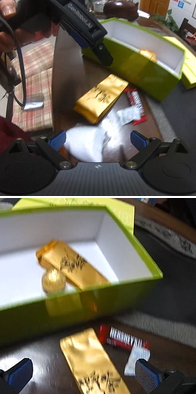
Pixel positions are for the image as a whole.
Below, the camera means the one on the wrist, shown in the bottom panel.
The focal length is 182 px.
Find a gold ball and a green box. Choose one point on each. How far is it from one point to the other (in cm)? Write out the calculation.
Gold ball: at (54, 281), depth ≈ 27.0 cm
Green box: at (56, 313), depth ≈ 21.6 cm
Gap across the image ≈ 5.1 cm
Depth gap = 27.0 − 21.6 = 5.4 cm
Total distance = √(gap across the image² + depth gap²) = √(5.1² + 5.4²) = 7.4 cm
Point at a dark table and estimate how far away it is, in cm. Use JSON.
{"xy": [36, 350], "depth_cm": 24.7}
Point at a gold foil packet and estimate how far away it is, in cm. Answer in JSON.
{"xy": [98, 372], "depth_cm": 23.6}
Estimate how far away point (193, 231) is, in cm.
57.1
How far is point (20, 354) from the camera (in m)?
0.238
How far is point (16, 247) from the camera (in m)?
0.309
